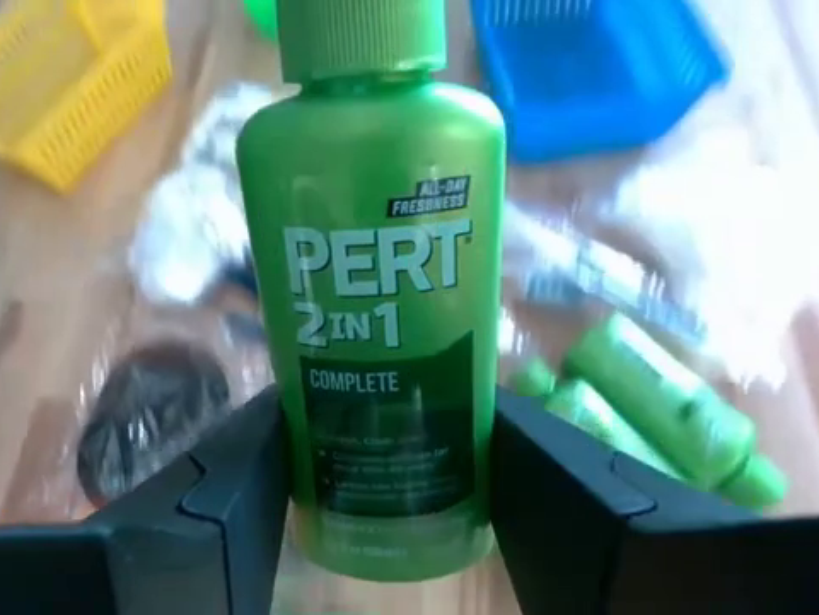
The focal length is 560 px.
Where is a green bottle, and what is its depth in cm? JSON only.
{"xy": [372, 154], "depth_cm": 7.0}
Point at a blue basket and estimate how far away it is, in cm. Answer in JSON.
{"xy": [604, 67], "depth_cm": 35.9}
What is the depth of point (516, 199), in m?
0.33
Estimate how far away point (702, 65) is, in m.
0.29
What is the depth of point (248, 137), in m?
0.08
